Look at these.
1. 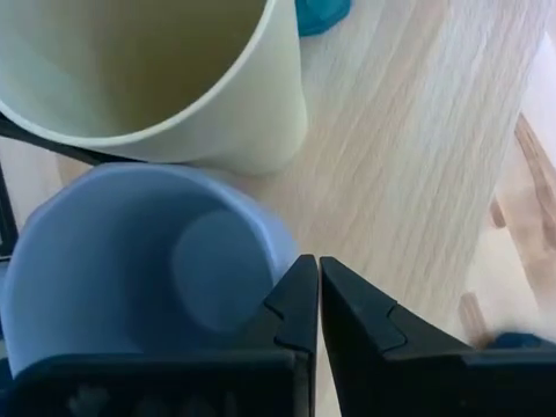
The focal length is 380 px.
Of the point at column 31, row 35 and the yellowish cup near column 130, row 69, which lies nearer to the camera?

The point at column 31, row 35, I think.

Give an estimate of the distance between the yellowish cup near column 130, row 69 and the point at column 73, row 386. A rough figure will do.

It comes to 12cm.

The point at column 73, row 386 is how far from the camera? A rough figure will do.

About 4cm from the camera.

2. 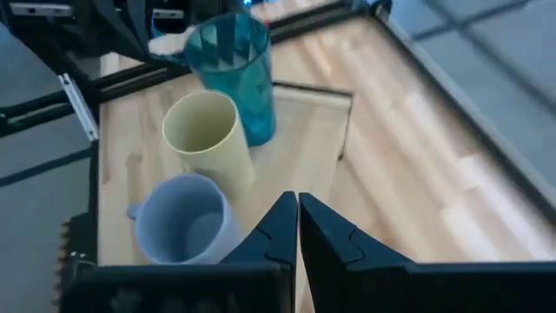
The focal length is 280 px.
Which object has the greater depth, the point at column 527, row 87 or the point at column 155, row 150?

That's the point at column 527, row 87.

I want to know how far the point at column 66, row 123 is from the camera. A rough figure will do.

Depth: 74cm.

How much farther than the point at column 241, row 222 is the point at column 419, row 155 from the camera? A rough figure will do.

Looks like 17cm.

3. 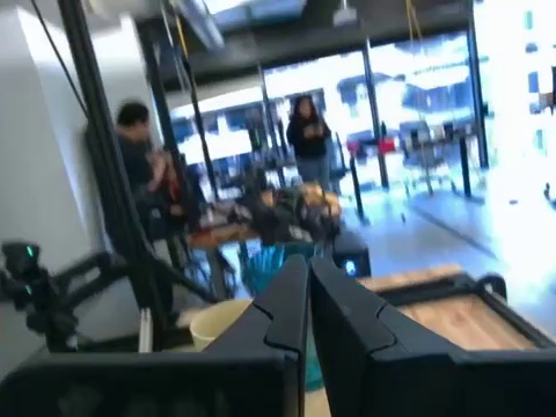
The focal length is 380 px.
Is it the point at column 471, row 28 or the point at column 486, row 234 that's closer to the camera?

The point at column 486, row 234 is nearer.

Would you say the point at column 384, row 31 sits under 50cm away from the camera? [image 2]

no

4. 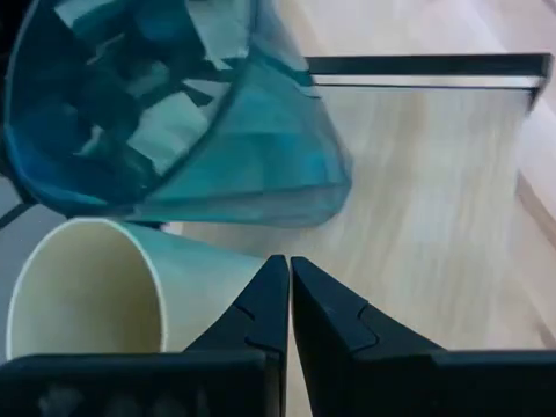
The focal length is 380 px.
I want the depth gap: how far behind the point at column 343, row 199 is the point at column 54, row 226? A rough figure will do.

152cm, approximately.

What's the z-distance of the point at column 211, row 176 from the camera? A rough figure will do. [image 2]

Around 30cm.

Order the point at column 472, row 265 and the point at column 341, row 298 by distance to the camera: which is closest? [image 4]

That's the point at column 341, row 298.

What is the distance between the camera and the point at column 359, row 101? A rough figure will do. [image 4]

It's roughly 24cm from the lens.

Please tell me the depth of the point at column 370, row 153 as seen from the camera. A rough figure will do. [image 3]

It's 494cm away.

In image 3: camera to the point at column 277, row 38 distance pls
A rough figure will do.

Roughly 475cm.

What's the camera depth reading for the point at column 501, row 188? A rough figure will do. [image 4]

It's 20cm away.

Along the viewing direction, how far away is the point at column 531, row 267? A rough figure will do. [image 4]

Maybe 31cm.

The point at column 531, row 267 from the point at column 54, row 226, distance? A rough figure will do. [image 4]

My estimate is 192cm.

